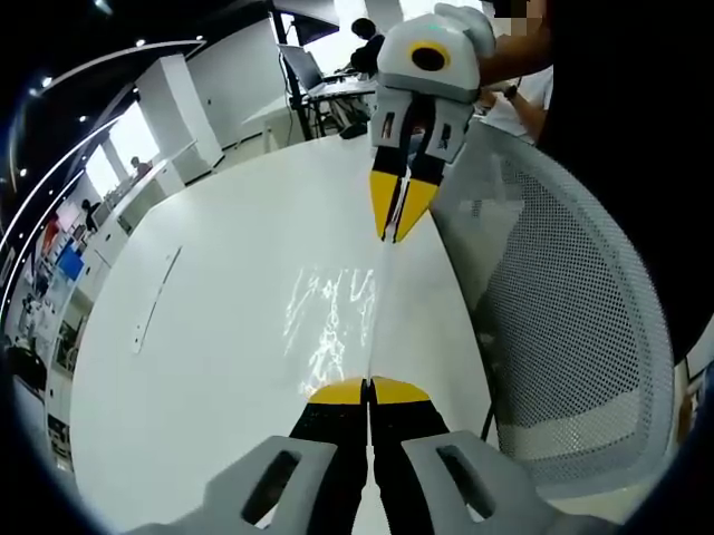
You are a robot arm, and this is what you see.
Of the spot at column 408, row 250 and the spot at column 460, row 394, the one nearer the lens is the spot at column 460, row 394.
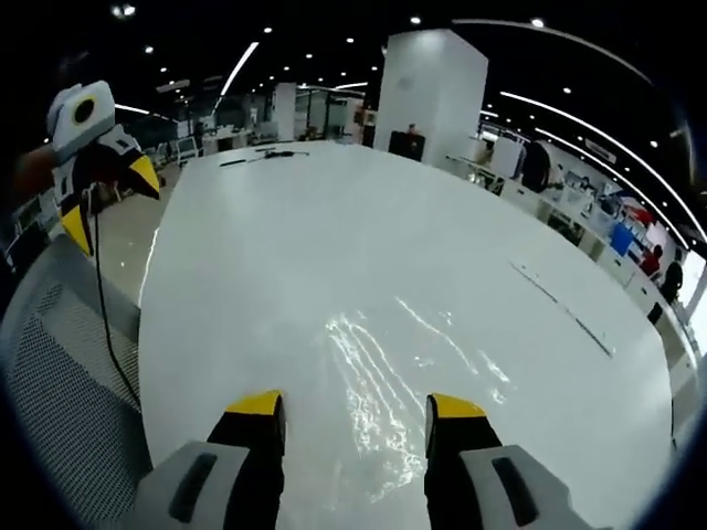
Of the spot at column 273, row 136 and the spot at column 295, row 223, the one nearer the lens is the spot at column 295, row 223.
